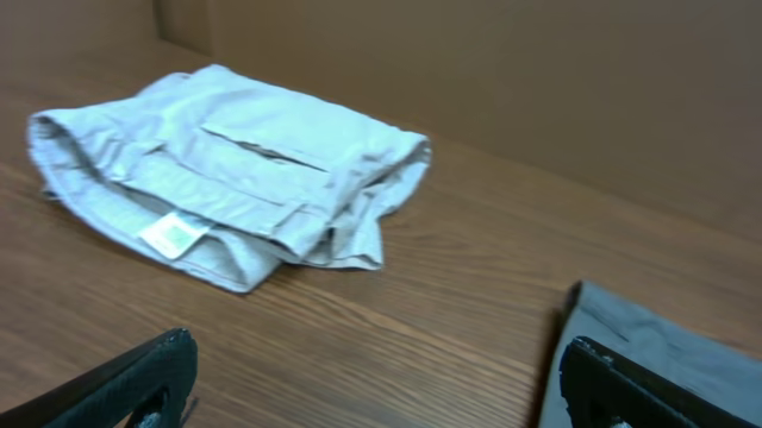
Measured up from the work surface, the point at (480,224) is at 0 millimeters.
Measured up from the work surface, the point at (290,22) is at 90 millimeters.
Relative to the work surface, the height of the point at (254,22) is 75 millimeters.
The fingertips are 142 millimeters off the work surface.
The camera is 224 millimeters above the work surface.
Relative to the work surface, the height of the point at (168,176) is 40 millimeters.
